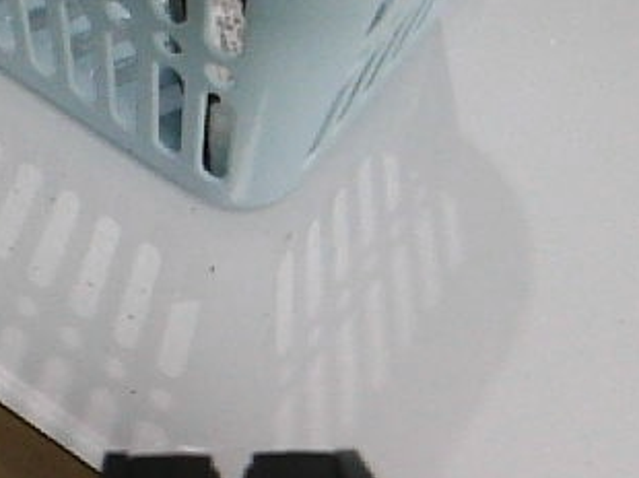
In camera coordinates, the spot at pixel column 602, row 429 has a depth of 38 cm.
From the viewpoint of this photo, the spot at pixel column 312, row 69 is 30 cm away.
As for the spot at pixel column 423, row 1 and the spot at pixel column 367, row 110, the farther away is the spot at pixel column 367, row 110.
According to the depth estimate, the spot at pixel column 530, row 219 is 42 cm from the camera.
